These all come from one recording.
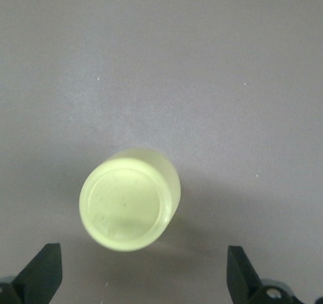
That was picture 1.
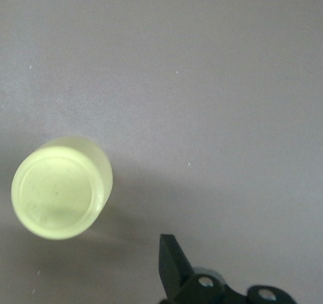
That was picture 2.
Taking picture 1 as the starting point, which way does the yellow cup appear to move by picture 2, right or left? left
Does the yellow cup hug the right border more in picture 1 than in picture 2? yes
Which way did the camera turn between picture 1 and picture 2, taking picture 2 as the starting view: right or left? left
